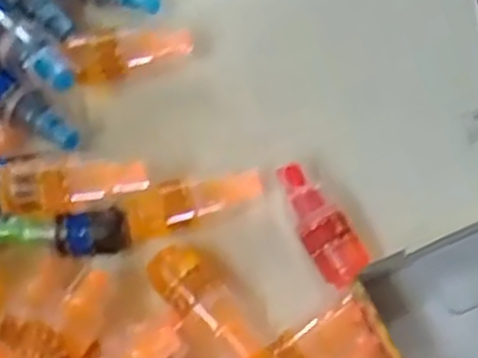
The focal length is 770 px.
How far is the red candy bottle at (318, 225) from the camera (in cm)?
44.6
